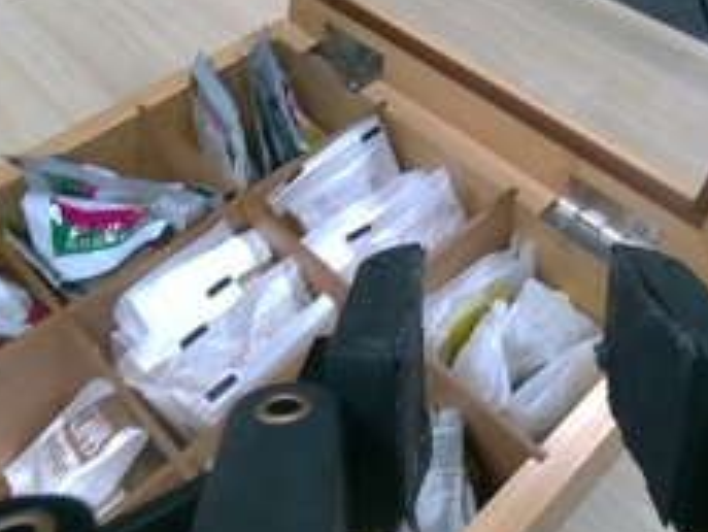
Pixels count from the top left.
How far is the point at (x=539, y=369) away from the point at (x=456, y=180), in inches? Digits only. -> 3.3
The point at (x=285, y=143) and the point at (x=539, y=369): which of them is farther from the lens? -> point at (x=285, y=143)
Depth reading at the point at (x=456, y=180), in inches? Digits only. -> 10.1
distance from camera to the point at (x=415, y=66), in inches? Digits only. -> 10.6
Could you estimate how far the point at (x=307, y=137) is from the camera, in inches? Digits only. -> 11.0
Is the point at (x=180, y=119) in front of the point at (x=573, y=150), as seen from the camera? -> No.
